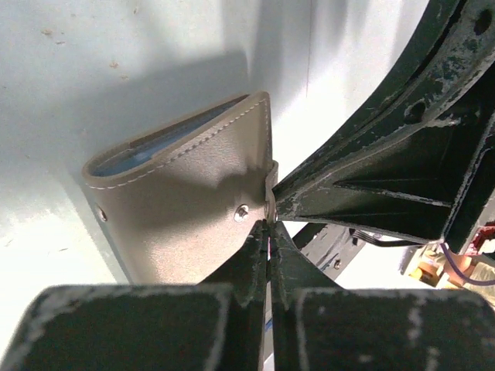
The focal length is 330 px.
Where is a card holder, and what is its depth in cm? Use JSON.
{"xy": [176, 181], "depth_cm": 11.6}
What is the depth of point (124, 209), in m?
0.106
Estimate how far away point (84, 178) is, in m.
0.099
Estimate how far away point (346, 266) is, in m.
0.386
